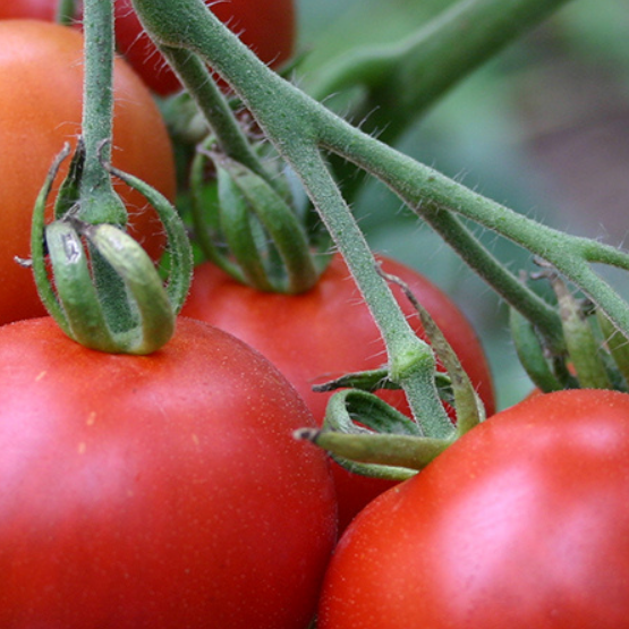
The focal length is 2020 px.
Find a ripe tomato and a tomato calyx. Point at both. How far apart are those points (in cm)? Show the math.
Ripe tomato: at (555, 621), depth ≈ 24.8 cm
Tomato calyx: at (107, 268), depth ≈ 26.6 cm
Gap in the image plane ≈ 7.2 cm
Depth gap = 26.6 - 24.8 = 1.8 cm
Distance = √(gap in the image plane² + depth gap²) = √(7.2² + 1.8²) = 7.4 cm
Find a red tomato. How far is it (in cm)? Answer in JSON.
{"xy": [100, 536], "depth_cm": 25.2}
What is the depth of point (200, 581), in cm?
25.7
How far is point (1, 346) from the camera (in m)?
0.266
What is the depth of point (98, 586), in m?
0.252
